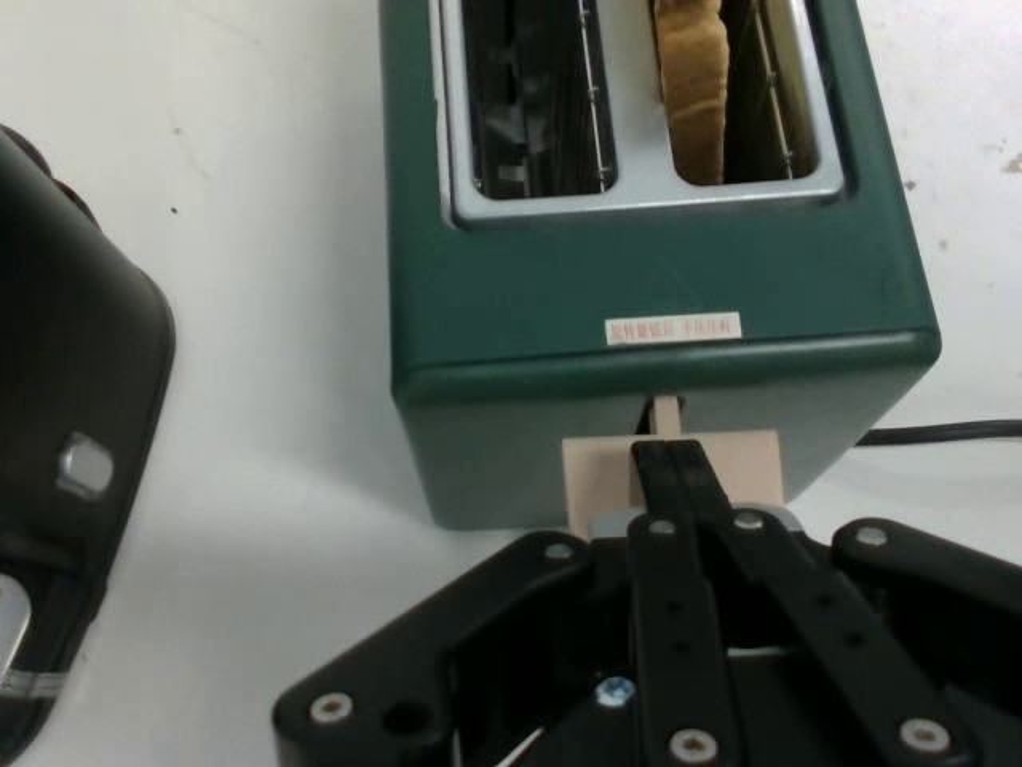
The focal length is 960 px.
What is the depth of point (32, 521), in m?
0.31
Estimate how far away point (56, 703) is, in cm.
33.8
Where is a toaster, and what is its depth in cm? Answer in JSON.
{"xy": [639, 320], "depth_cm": 21.5}
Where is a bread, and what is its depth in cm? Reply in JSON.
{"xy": [690, 82], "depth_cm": 23.2}
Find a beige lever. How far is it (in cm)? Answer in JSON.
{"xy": [735, 473], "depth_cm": 22.4}
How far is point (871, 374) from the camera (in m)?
0.22
